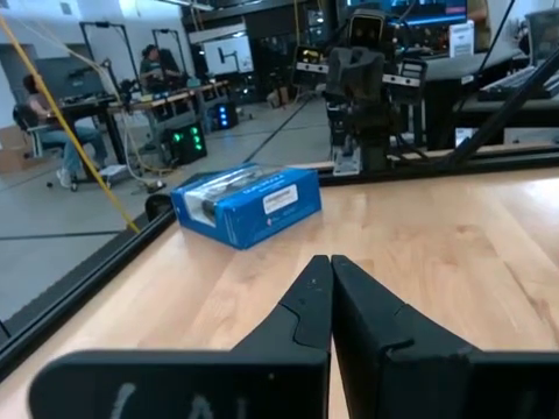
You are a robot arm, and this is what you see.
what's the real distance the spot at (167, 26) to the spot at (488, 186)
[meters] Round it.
Around 5.72 meters.
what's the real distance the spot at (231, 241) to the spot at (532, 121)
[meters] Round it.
Around 0.73 meters.
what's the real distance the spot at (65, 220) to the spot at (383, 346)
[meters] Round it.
Around 3.98 meters.
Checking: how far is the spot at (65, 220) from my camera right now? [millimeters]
Around 3514 millimeters.
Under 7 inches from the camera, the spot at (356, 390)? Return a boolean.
True
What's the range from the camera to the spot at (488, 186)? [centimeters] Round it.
Around 60 centimeters.
